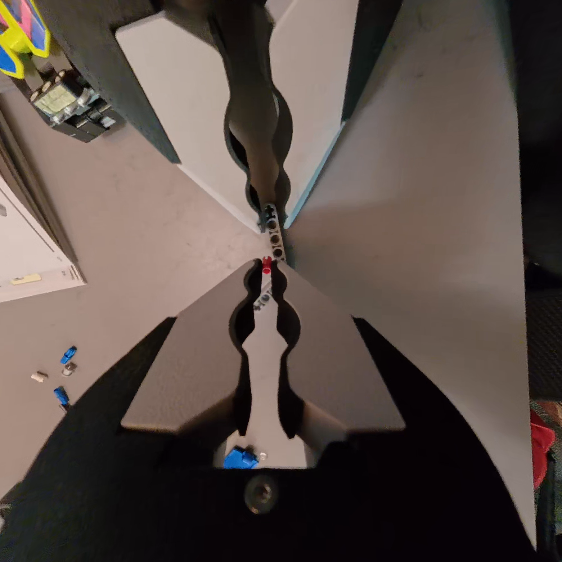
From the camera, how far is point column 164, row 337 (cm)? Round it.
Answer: 9cm, roughly.
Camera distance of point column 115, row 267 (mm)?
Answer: That's 187mm.
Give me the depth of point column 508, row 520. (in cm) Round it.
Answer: Approximately 5cm.
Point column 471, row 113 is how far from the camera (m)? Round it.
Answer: Roughly 0.14m from the viewpoint.
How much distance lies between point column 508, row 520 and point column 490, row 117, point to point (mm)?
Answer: Somewhere around 160mm.
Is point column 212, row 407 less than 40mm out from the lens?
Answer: No.
